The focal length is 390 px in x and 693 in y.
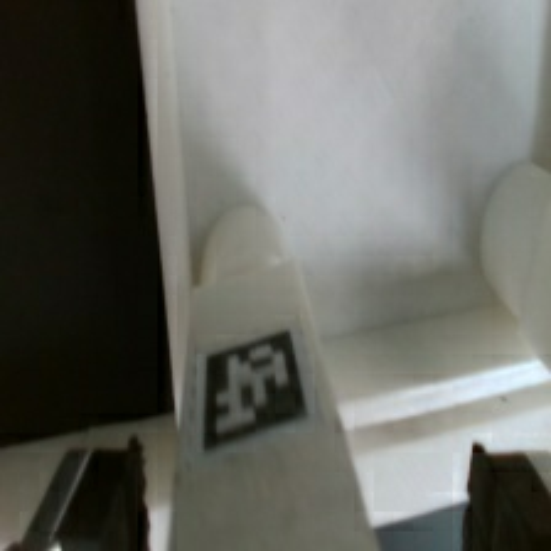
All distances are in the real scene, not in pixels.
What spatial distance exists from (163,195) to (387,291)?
95 mm

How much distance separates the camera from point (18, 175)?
125mm

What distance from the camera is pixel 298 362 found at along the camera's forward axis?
0.274 ft

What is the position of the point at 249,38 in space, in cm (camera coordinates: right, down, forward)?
(-1.0, -4.4, 13.0)

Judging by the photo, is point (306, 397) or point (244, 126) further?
point (244, 126)

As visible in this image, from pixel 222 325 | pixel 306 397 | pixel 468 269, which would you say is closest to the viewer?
pixel 306 397

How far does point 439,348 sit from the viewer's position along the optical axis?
0.16 meters

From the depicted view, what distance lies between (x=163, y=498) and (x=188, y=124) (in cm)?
7.0

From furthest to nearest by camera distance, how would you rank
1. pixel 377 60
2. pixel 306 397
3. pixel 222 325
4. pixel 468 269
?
pixel 468 269
pixel 377 60
pixel 222 325
pixel 306 397

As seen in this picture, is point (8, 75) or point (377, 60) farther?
point (377, 60)

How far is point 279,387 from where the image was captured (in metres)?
0.08

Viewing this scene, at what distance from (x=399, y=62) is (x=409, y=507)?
95mm

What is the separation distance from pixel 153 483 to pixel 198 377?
0.06 metres

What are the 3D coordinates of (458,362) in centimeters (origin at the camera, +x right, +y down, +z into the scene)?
(6.9, 2.0, 15.1)

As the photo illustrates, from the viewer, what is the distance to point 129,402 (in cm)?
14.9

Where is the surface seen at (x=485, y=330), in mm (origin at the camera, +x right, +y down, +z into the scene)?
(86, 14, 163)

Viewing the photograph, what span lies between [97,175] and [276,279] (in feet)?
0.22

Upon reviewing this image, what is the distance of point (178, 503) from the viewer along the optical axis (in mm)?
65

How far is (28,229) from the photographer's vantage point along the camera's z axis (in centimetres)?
12.9

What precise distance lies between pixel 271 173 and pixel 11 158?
84mm

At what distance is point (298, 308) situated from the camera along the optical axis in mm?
97

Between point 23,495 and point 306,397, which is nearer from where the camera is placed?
point 306,397

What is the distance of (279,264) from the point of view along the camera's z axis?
0.11 meters
